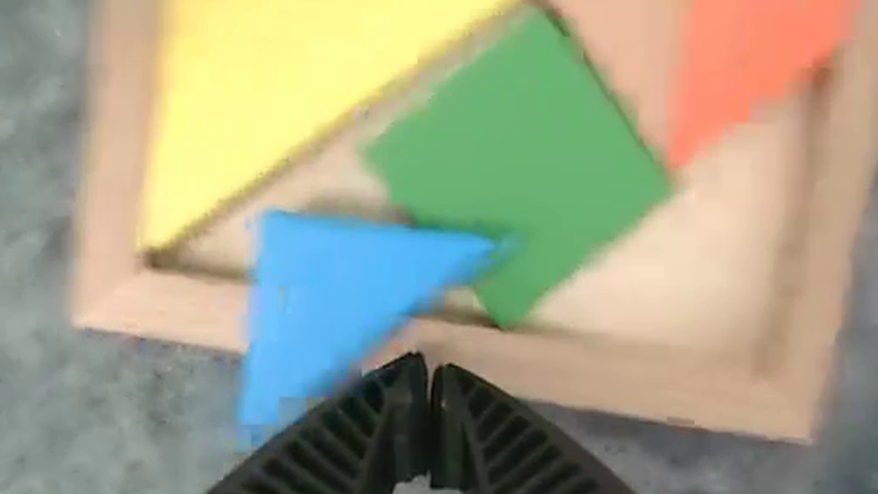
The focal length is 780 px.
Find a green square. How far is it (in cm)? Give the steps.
Location: (525, 153)
Edge pixels: (447, 78), (597, 255)
Size in the image = sqrt((597 - 447)^2 + (255 - 78)^2) = 232 px
Physical size: about 3.8 cm
Distance = focal length * physical size / size in the image = 780 * 3.8 / 232 = 12.8 cm
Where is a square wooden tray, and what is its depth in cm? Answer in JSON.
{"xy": [612, 373], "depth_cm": 13.3}
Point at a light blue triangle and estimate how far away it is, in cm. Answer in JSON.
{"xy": [326, 312], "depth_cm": 12.3}
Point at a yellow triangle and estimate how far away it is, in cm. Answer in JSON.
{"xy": [309, 6], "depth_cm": 12.1}
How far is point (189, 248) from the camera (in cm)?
12.9
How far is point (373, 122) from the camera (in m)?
0.130
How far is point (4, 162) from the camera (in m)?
0.124
